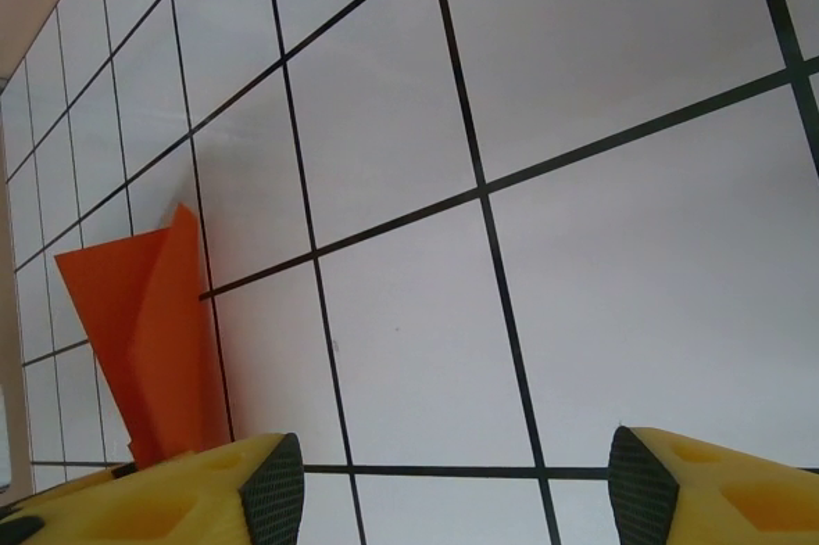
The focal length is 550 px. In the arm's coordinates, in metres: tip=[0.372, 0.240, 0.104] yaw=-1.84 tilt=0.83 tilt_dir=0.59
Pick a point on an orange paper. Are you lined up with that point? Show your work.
Orange paper: at (133, 286)
Spot straight below the gripper: (651, 378)
Gap right in the picture ~ -0.272 m
Gap up in the picture ~ 0.029 m
Picture right, in the arm's axes = (cos(yaw), sin(yaw)) = (cos(-1.84), sin(-1.84)) = (-0.266, -0.964)
Picture up, in the arm's axes = (-sin(yaw), cos(yaw)) = (0.964, -0.266)
Move = gap right * picture right + gap up * picture up = -0.272 * (-0.266, -0.964) + 0.029 * (0.964, -0.266) = (0.100, 0.254) m
New position = tip + move = (0.372, 0.240) + (0.100, 0.254) = (0.472, 0.494) m
Distance to move = sqrt(0.100**2 + 0.254**2) = 0.273 m
Lined up (within 0.02 m)? 0.273 >= 0.02, so no
